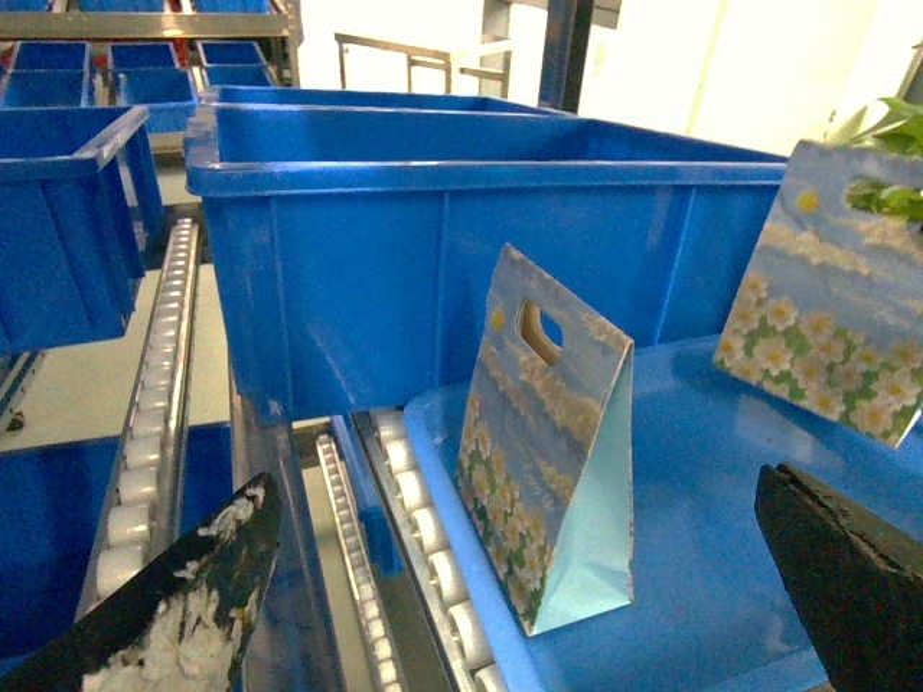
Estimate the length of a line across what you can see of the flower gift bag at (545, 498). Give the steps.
Real size ~ 16.6 cm
Edges: (545, 273), (545, 630)
Apparent size = 630 - 273 = 357 px
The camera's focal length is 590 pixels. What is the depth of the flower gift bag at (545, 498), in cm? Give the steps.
Depth = focal length * real size / apparent size = 590 * 16.6 / 357 = 27.4 cm
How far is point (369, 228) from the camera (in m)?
0.34
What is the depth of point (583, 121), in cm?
74.9
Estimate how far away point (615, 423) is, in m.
0.23
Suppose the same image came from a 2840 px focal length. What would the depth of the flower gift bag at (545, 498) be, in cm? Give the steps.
Depth = focal length * real size / apparent size = 2840 * 16.6 / 357 = 132.1 cm
